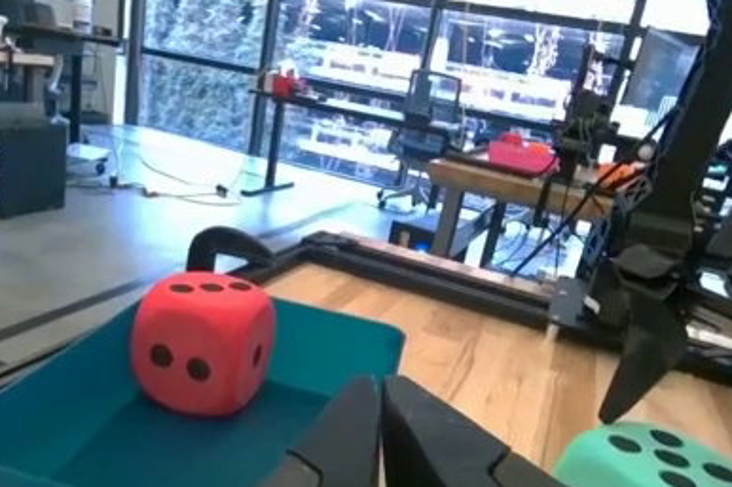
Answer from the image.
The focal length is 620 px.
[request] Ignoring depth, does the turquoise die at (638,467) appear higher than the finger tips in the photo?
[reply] no
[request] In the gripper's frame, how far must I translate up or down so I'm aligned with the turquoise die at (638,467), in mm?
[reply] down: 134
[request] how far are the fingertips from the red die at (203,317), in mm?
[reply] 301
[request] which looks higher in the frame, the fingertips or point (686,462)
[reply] the fingertips
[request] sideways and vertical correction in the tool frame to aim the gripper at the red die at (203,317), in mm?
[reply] left: 91, down: 95
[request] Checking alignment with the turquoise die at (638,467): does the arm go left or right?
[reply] right
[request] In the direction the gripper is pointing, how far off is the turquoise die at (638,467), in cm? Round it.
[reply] 16
